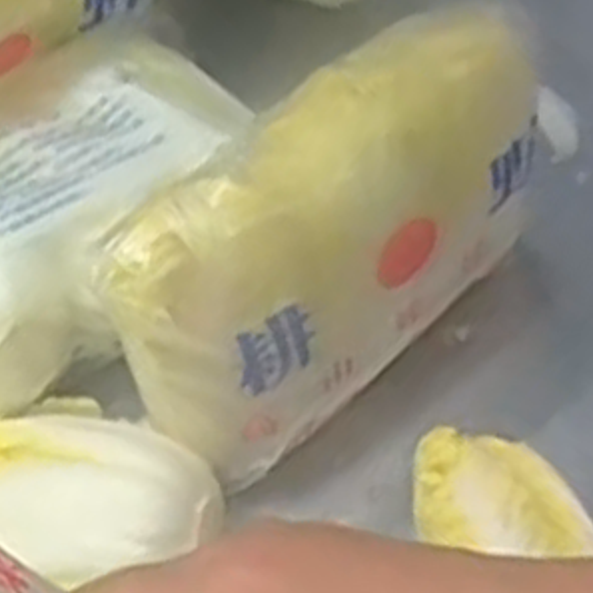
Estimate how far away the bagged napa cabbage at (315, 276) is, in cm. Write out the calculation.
Opposite edges: (137, 390), (534, 61)
Physical span ≈ 20.3 cm
Apparent span = √((534 - 137)² + (390 - 61)²) = 516 px
Focal length ≈ 1360 px
Depth = focal length × physical span / apparent span = 1360 × 20.3 / 516 = 53.5 cm
